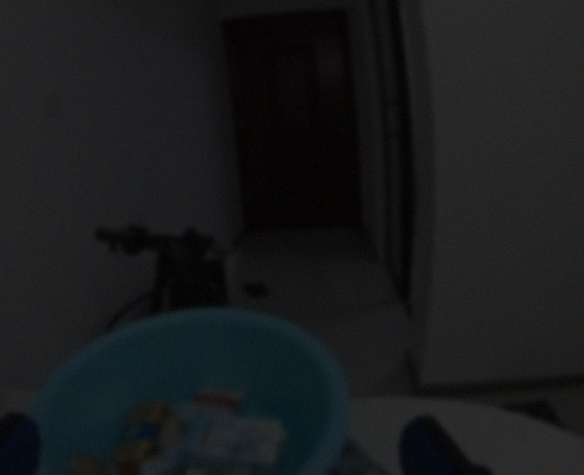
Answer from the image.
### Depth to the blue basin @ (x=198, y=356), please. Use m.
0.47 m.

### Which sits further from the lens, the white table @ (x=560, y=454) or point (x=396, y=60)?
Point (x=396, y=60).

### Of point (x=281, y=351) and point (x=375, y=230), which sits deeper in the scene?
Point (x=375, y=230).

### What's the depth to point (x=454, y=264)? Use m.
1.45 m.

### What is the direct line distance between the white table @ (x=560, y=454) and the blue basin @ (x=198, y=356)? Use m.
0.46 m.

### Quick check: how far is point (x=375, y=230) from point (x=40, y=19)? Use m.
2.76 m.

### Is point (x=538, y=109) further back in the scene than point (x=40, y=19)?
Yes.

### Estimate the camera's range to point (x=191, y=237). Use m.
1.21 m.

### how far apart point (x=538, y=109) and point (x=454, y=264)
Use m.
0.64 m.

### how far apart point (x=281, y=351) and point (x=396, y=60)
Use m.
2.18 m.

